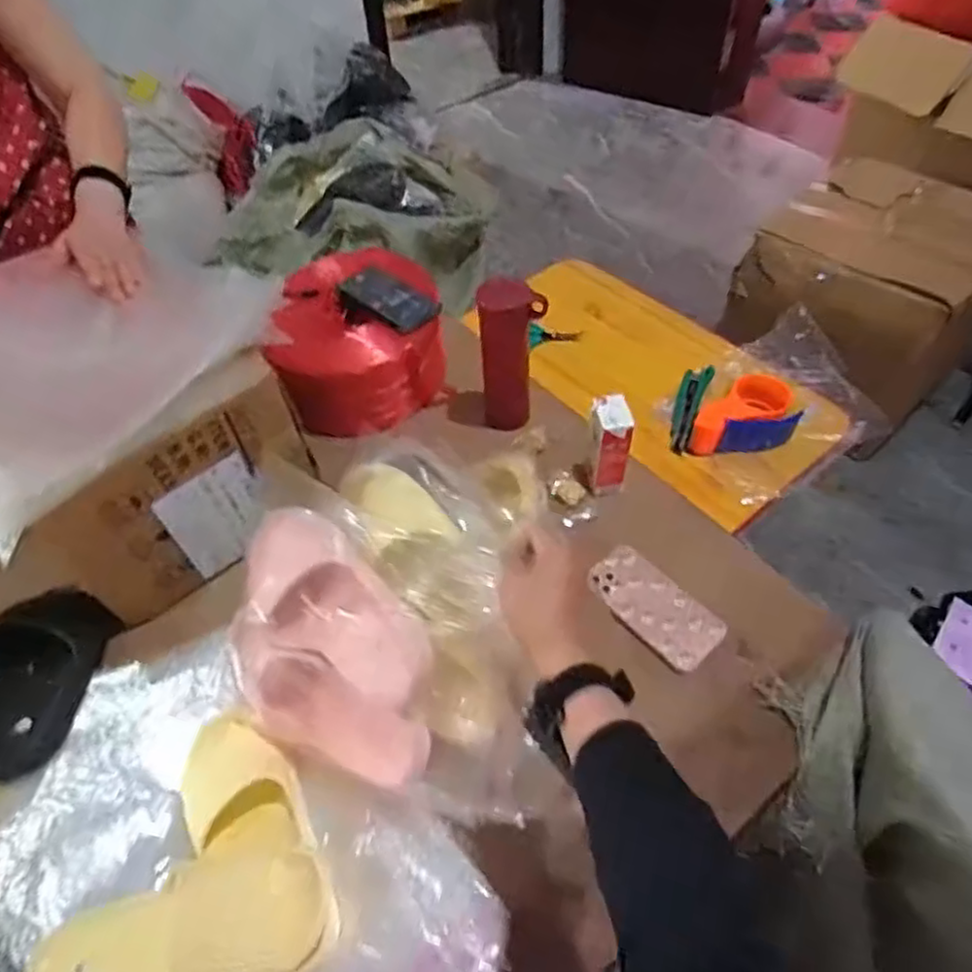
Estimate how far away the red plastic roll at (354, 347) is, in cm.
104.8
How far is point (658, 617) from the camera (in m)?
0.80
